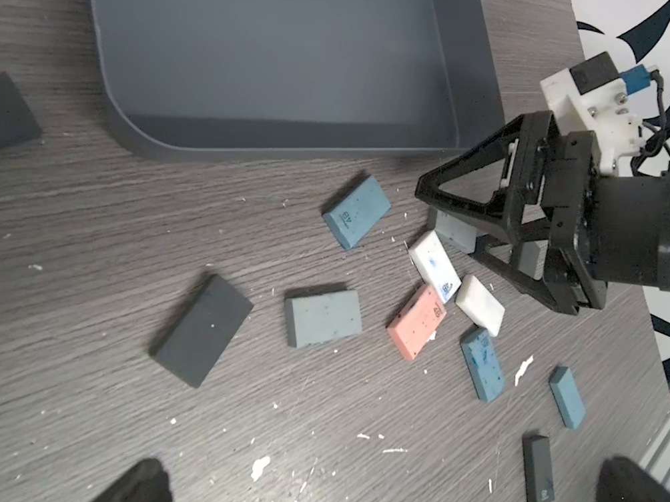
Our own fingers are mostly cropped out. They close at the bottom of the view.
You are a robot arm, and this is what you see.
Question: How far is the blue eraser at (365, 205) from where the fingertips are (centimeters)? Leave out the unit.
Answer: 20.4

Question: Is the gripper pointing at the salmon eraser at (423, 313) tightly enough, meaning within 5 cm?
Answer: no

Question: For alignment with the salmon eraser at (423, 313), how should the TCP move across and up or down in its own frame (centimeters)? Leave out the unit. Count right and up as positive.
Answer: 3.3, -9.5

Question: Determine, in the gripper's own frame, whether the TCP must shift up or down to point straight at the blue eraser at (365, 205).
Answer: down

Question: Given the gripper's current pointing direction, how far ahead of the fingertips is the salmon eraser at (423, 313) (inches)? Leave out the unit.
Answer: 7.3

